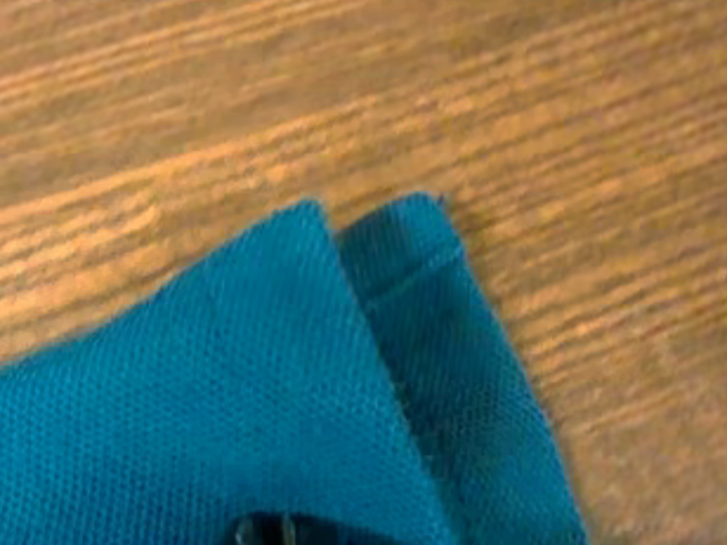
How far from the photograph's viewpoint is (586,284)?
0.385 ft

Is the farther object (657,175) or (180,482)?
(657,175)

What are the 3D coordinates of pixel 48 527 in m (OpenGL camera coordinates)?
(-0.042, -0.034, -0.098)

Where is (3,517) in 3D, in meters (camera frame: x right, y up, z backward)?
(-0.048, -0.033, -0.098)

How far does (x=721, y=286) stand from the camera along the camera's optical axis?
11.8 centimetres

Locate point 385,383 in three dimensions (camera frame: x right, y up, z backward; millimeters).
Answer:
(3, -15, -108)

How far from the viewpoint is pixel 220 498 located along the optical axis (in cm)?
10.2

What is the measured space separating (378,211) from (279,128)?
22 millimetres

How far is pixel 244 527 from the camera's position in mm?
86

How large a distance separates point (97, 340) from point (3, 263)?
0.071 feet

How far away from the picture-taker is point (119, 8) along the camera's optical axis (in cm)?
13.5

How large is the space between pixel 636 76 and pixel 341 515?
8.6 centimetres

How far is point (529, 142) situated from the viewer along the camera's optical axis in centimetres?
12.6

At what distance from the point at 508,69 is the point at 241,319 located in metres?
0.063

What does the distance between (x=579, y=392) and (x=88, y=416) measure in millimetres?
69

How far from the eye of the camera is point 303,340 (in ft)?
0.357

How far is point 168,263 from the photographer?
11.6 centimetres

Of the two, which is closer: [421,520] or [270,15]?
[421,520]

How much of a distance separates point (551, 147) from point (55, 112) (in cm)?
8.3

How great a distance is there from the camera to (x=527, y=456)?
0.347 ft
